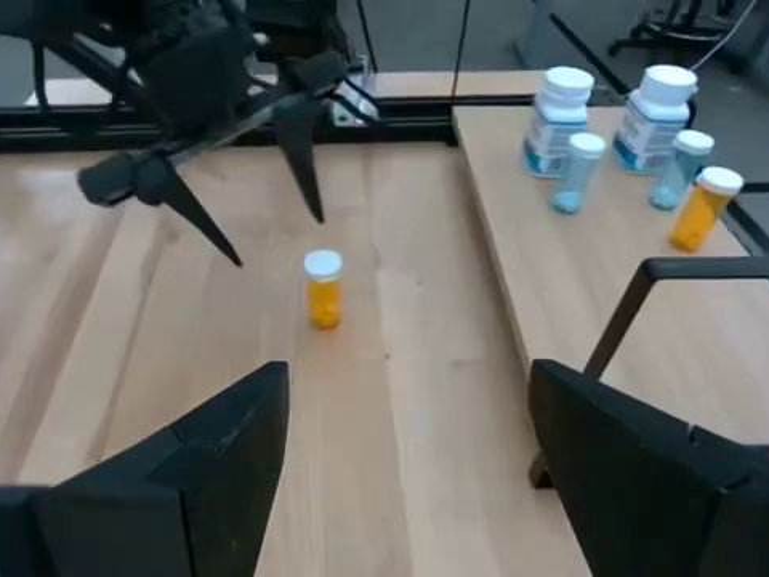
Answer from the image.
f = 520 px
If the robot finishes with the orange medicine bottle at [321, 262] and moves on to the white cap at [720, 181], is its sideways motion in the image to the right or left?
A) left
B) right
B) right
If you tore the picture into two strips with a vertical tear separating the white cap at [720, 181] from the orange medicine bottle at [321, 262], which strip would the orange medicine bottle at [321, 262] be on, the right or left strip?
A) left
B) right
A) left
